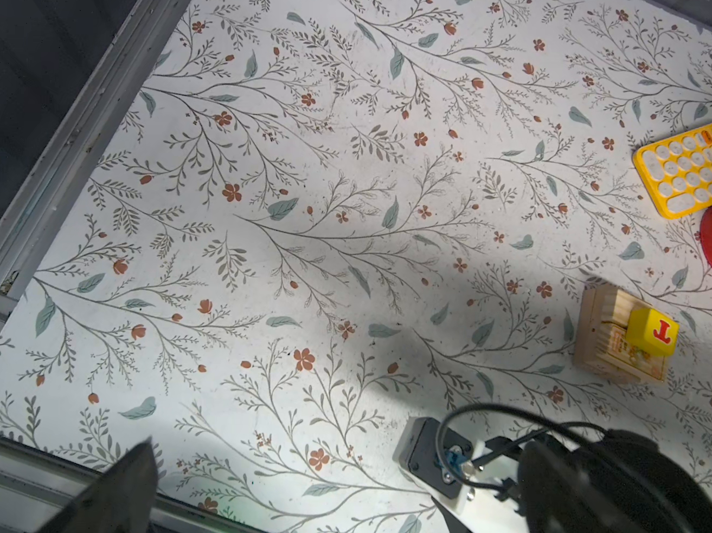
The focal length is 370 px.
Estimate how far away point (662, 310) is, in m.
0.395
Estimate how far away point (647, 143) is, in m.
0.446
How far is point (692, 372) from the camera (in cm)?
38.2
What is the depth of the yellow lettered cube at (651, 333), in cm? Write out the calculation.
Real size ≈ 3.7 cm
Edges: (647, 353), (657, 310)
Size in pixels = √((657 - 647)² + (353 - 310)²) = 44 px
Depth = focal length · real size / size in pixels = 370 · 3.7 / 44 = 31.1 cm
